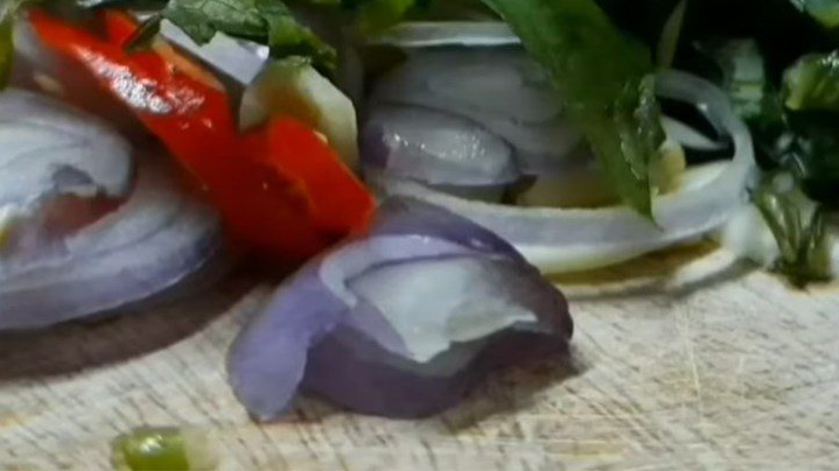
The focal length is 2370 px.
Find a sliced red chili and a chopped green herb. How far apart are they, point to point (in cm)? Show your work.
Sliced red chili: pixel (207, 142), depth: about 16.8 cm
Chopped green herb: pixel (582, 69), depth: about 17.4 cm
Difference in the image plane: about 2.8 cm
Depth difference = 17.4 - 16.8 = 0.6 cm
Total distance = sqrt(difference in the image plane^2 + depth difference^2) = sqrt(2.8^2 + 0.6^2) = 2.9 cm
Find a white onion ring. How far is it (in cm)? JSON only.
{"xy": [619, 220], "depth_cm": 17.2}
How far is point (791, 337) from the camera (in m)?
0.164
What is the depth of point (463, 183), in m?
0.173
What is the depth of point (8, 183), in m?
0.165
